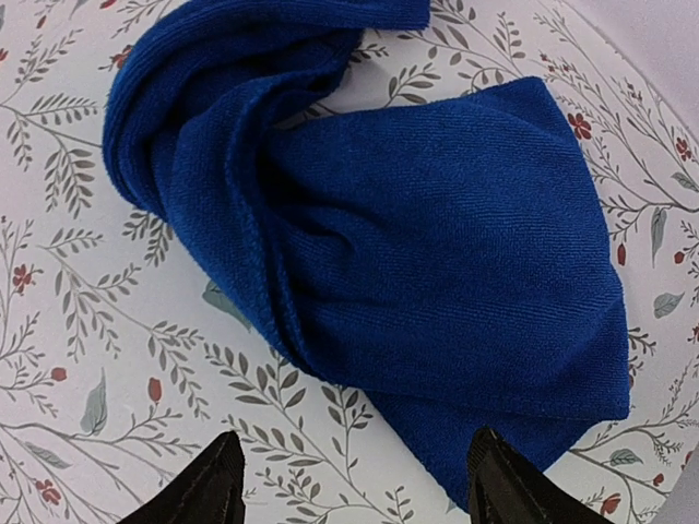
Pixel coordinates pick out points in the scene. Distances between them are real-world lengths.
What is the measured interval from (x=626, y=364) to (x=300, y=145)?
152mm

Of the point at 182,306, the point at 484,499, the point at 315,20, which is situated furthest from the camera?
the point at 182,306

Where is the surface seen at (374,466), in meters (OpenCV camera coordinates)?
(0.009, 0.082, 0.131)

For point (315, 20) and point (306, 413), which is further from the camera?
point (306, 413)

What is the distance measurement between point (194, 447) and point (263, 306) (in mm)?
73

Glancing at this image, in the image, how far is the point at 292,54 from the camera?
125 mm

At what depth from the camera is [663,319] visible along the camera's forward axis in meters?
0.147

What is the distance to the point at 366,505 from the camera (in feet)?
0.424

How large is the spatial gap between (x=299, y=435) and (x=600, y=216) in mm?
144

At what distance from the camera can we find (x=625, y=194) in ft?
0.492

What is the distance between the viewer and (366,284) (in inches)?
4.72

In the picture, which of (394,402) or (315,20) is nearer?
(315,20)

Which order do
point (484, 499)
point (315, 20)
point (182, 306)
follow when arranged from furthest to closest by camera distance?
1. point (182, 306)
2. point (315, 20)
3. point (484, 499)

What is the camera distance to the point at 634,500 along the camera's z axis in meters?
0.139

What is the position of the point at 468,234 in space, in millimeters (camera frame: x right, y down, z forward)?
(39, -8, 120)

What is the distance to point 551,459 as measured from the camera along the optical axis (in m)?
0.133

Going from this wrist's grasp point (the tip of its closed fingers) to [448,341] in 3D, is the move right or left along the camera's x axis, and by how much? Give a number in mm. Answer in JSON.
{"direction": "right", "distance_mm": 31}

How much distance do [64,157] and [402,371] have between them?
170 millimetres

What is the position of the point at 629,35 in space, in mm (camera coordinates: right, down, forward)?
(177, -142, 160)

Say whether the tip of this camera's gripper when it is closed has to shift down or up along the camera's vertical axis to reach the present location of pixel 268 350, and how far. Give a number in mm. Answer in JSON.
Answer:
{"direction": "up", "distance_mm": 19}

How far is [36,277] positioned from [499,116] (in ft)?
0.675

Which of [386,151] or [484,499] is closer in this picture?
[484,499]

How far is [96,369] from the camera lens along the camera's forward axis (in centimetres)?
12.5

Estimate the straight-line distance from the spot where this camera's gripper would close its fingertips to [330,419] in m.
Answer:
0.040

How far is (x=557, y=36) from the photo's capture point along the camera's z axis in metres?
0.155

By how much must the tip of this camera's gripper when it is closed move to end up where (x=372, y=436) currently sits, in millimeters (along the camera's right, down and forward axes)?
(7, 16, 39)
